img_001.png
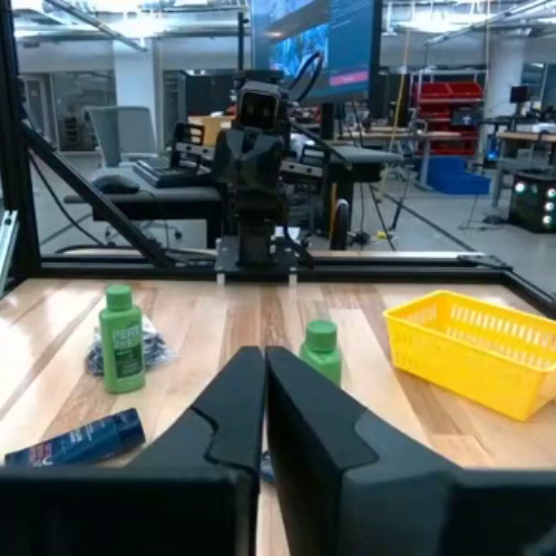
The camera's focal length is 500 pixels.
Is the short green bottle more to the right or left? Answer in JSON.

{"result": "left"}

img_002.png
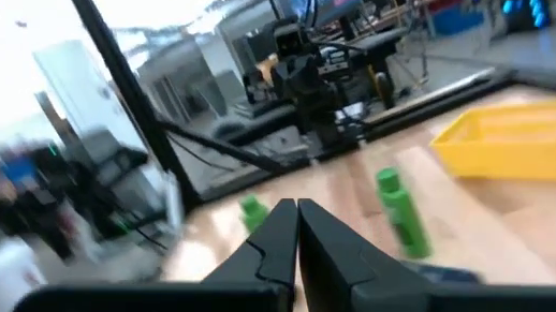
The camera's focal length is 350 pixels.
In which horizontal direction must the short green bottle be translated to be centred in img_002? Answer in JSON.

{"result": "left"}

